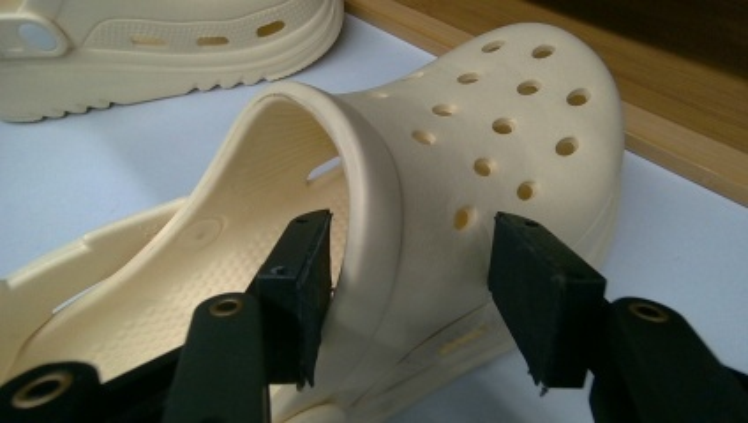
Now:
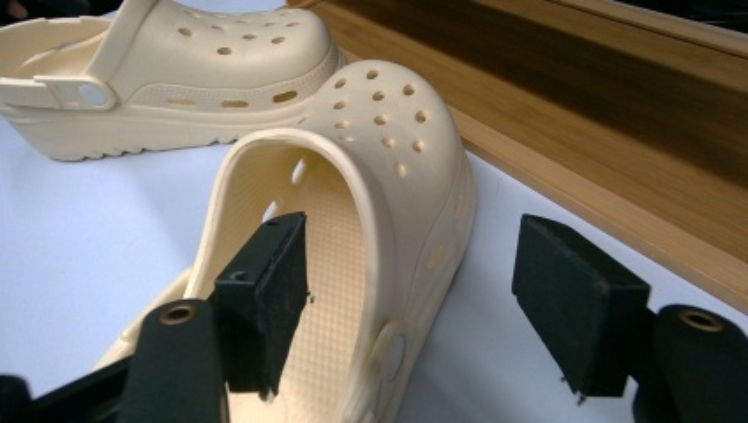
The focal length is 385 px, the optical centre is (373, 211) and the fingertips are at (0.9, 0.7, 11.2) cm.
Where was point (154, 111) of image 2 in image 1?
[117, 55]
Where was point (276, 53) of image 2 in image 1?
out of view
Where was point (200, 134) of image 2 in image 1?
[176, 81]
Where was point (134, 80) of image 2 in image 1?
[87, 15]
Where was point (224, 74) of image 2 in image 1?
[196, 3]
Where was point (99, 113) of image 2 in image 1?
[50, 61]
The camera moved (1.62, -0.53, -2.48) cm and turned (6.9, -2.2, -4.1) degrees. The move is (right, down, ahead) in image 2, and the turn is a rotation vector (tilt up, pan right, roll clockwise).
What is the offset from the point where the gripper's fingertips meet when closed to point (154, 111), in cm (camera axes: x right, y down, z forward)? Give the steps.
Match in image 1: (117, 55)
Lens distortion: small, but the point shifts too little to triangulate reliably
Estimated depth ≈ 27.0 cm
Right of the camera = (x - centre x) · depth / focal length = (154 - 373) · 27.0 / 385 = -15.4 cm
Down from the camera = (y - centre y) · depth / focal length = (111 - 211) · 27.0 / 385 = -7.0 cm
From the fingertips = (right, down, depth) - fingertips = (-15.4, -7.0, 27.0) - (0.9, 0.7, 11.2) = (-16.3, -7.7, 15.8) cm
Would closing now pinch that exact spot? no
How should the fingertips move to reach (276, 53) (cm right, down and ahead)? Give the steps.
Match in image 1: out of view, so can't triangulate
Estimated depth ≈ 25.1 cm
Right of the camera = (x - centre x) · depth / focal length = (276 - 373) · 25.1 / 385 = -6.3 cm
Down from the camera = (y - centre y) · depth / focal length = (53 - 211) · 25.1 / 385 = -10.3 cm
From the fingertips = (right, down, depth) - fingertips = (-6.3, -10.3, 25.1) - (0.9, 0.7, 11.2) = (-7.2, -11.0, 13.9) cm
Would closing now pinch that exact spot? no
